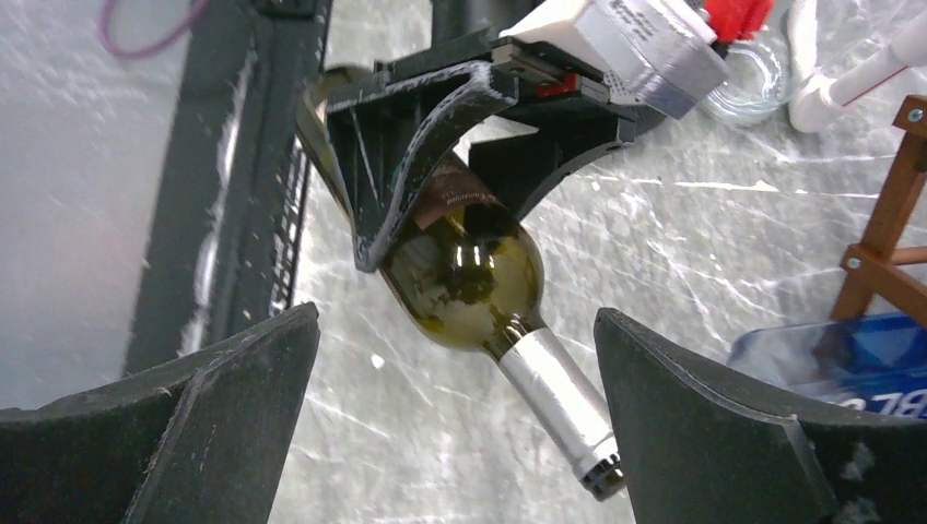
The fingertips would come level with the dark wine bottle after a forward move of 5 cm.
